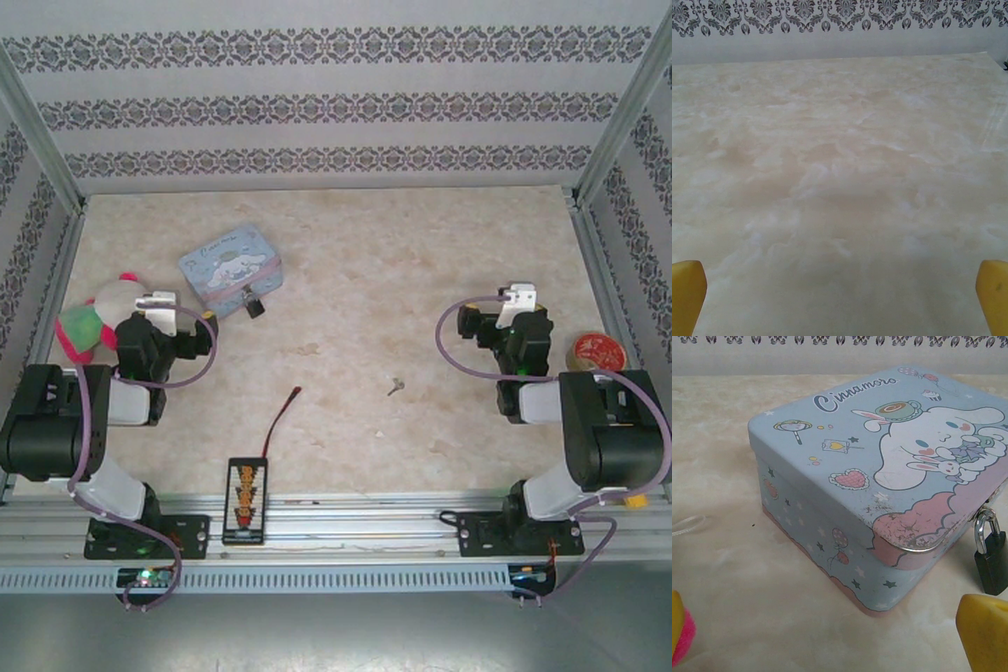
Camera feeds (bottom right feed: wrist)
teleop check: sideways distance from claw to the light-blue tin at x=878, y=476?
right 2.9cm
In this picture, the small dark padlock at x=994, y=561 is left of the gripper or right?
right
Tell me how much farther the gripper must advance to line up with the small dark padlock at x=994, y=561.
6.6cm
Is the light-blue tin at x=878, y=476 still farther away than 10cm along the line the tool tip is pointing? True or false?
false
